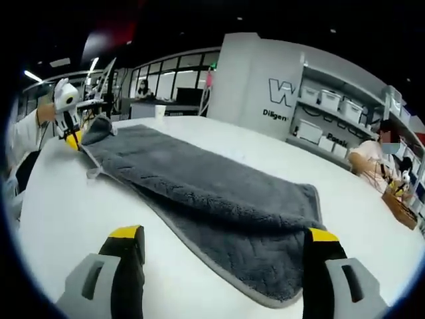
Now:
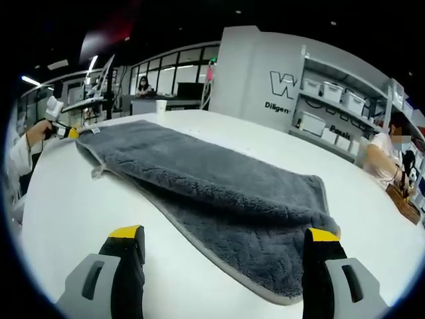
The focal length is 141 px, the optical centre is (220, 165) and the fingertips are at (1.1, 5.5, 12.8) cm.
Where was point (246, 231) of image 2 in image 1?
[240, 238]
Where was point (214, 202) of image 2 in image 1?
[210, 211]
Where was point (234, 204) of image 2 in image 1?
[229, 213]
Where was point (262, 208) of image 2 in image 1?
[256, 217]
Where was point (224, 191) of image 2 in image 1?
[219, 200]
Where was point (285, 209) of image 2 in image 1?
[279, 218]
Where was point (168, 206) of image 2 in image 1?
[167, 212]
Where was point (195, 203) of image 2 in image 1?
[192, 211]
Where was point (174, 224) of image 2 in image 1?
[172, 229]
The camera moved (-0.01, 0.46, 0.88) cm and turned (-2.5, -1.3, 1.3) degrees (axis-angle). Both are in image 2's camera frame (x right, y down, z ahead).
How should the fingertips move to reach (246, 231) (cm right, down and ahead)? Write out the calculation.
Match in image 1: (240, 238)
Lens distortion: small
With the camera's turn undone = (240, 238) rotated by (2.5, 1.3, -1.3) degrees = (244, 230)
Shift in x = 244 - 246 = -2 px, too small to triangulate
Depth by eye ≈ 15.6 cm
Right of the camera ≈ 3.1 cm
Down from the camera ≈ 8.0 cm
Offset = (right, down, depth) - fingertips = (3.1, 8.0, 15.6) - (1.1, 5.5, 12.8) = (2.0, 2.5, 2.8) cm
Would closing now pinch that exact spot? no
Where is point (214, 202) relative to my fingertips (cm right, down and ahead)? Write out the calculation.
Match in image 1: (210, 211)
Lens distortion: small
With the camera's turn undone = (210, 211) rotated by (2.5, 1.3, -1.3) degrees = (214, 204)
Shift in y = 204 - 202 = 2 px, too small to triangulate
Depth by eye ≈ 16.0 cm
Right of the camera = (x - centre x) × depth / focal length = (214 - 220) × 16.0 / 141 = -0.7 cm
Down from the camera = (y - centre y) × depth / focal length = (202 - 165) × 16.0 / 141 = 4.2 cm
Offset = (right, down, depth) - fingertips = (-0.7, 4.2, 16.0) - (1.1, 5.5, 12.8) = (-1.8, -1.3, 3.2) cm
Would closing now pinch that exact spot? no
